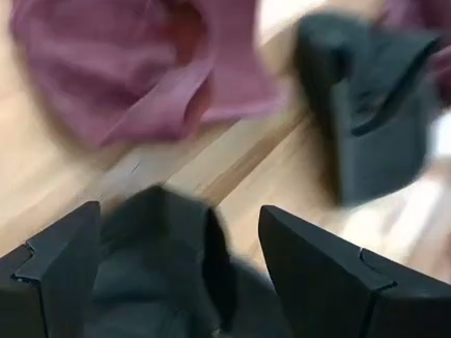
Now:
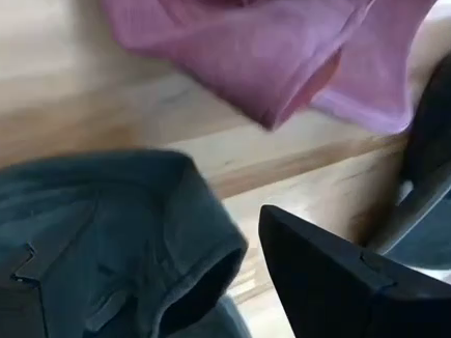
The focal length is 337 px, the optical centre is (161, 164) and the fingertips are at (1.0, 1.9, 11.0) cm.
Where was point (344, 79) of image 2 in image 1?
[226, 99]
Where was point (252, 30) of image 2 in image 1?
[149, 103]
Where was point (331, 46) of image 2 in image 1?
[194, 87]
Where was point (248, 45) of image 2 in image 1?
[150, 110]
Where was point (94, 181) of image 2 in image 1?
[119, 232]
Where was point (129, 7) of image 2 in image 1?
[88, 128]
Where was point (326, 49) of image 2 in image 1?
[191, 90]
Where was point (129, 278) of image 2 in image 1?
[180, 294]
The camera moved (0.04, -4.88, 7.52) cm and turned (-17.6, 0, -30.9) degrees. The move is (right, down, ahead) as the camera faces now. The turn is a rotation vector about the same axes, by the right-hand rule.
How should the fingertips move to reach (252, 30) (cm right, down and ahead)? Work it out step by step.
Match in image 1: (149, 103)
Lens distortion: small
Corrected for the turn = (149, 103) rotated by (17.6, 0, 30.9) degrees = (214, -6)
Parallax in x = 214 − 252 = -38 px
Pixels from centre = 214 − 161 = 53 px
Depth = (focal length × move right − pixels from centre × move ahead) ÷ parallax = (337 × 0.04 − 53 × 7.52) ÷ (-38) = (13.48 − 398.56) ÷ (-38) = -385.08 ÷ (-38) = 10.1 cm
Right of the camera = (x − centre x) × depth ÷ focal length = (252 − 161) × 10.1 ÷ 337 = 2.7 cm
Down from the camera = (y − centre y) × depth ÷ focal length = (30 − 164) × 10.1 ÷ 337 = -4.0 cm
From the fingertips = (right, down, depth) − fingertips = (2.7, -4.0, 10.1) − (1.0, 1.9, 11.0) = (1.7, -5.9, -0.9) cm
If I closed now, would that point be between the fingertips? no
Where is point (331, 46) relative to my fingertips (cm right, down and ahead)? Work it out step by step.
Match in image 1: (194, 87)
Lens distortion: small
Corrected for the turn = (194, 87) rotated by (17.6, 0, 30.9) degrees = (266, 5)
Parallax in x = 266 − 331 = -65 px
Pixels from centre = 266 − 161 = 105 px
Depth = (focal length × move right − pixels from centre × move ahead) ÷ parallax = (337 × 0.04 − 105 × 7.52) ÷ (-65) = (13.48 − 789.6) ÷ (-65) = -776.12 ÷ (-65) = 11.9 cm
Right of the camera = (x − centre x) × depth ÷ focal length = (331 − 161) × 11.9 ÷ 337 = 6.0 cm
Down from the camera = (y − centre y) × depth ÷ focal length = (46 − 164) × 11.9 ÷ 337 = -4.2 cm
From the fingertips = (right, down, depth) − fingertips = (6.0, -4.2, 11.9) − (1.0, 1.9, 11.0) = (5.0, -6.1, 0.9) cm
If I closed now, would that point be between the fingertips? no
